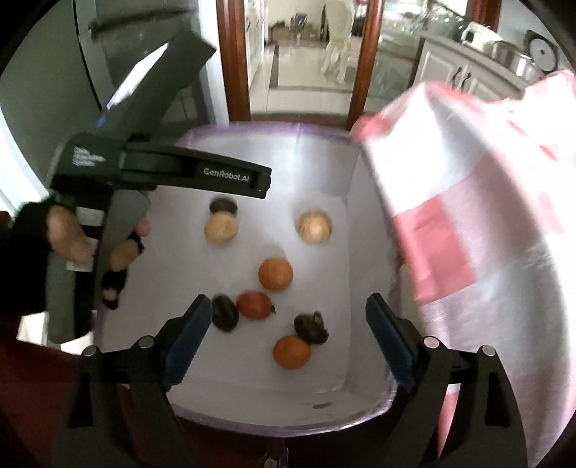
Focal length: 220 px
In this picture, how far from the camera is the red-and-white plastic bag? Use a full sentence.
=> Looking through the camera, the red-and-white plastic bag is about 8.6 cm away.
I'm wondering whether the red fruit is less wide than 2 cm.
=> no
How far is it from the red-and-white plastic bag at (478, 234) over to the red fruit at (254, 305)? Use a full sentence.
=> The real-world distance between the red-and-white plastic bag and the red fruit is approximately 21.9 cm.
